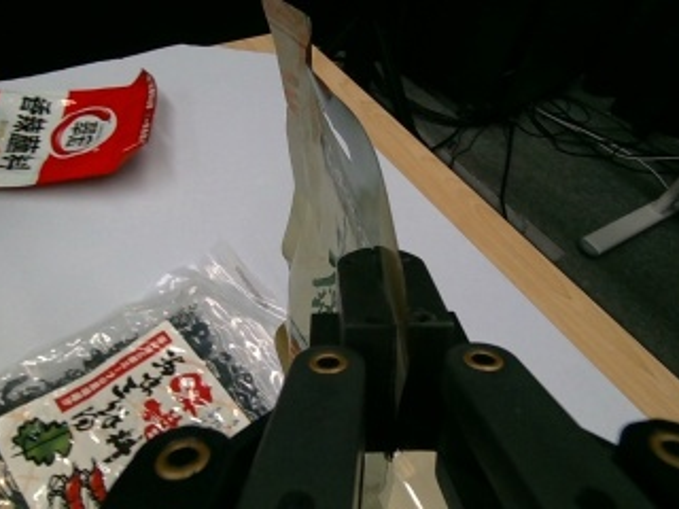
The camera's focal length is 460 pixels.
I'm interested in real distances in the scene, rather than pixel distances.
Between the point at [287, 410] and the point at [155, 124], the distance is 50.2cm.
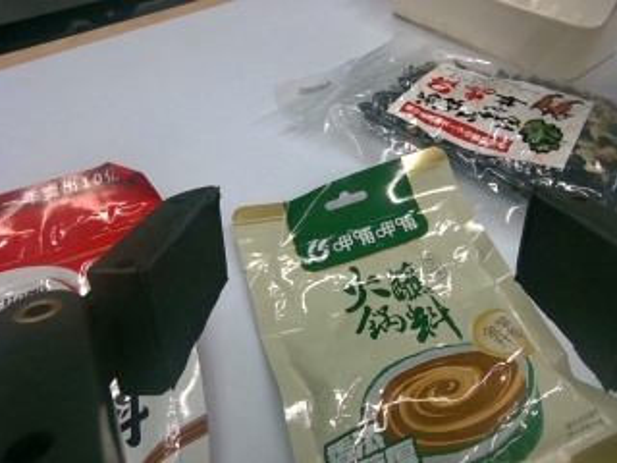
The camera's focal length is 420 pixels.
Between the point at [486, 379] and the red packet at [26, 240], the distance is 21.7cm.
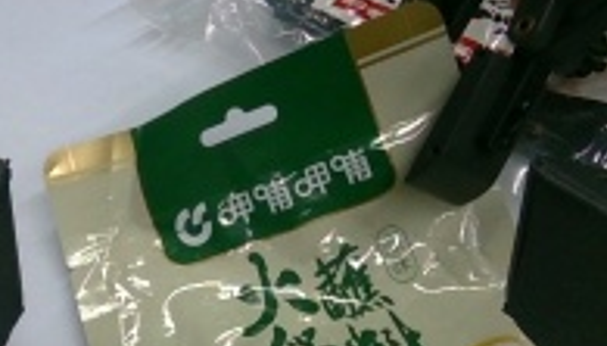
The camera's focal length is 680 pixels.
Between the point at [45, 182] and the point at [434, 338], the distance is 13.2cm.
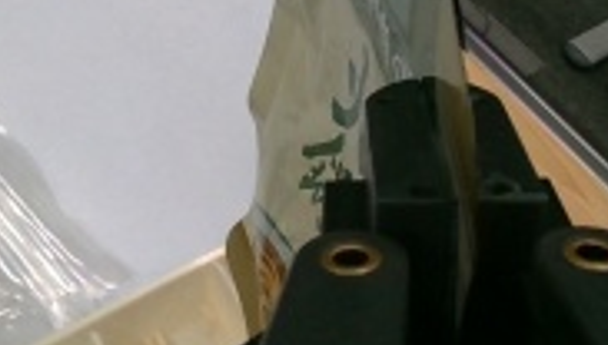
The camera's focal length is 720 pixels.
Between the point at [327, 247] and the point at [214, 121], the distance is 31.2cm.
